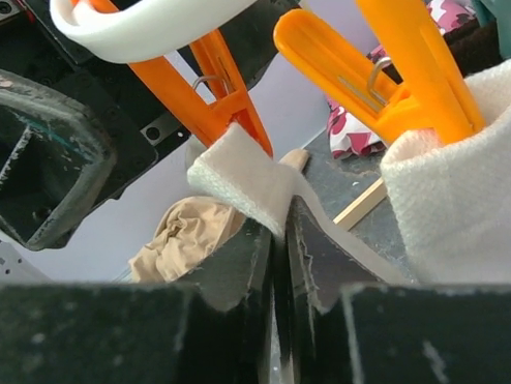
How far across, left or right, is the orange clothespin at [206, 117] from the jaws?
2.4 cm to the left.
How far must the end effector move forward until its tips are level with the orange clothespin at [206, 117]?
Around 1.9 cm.
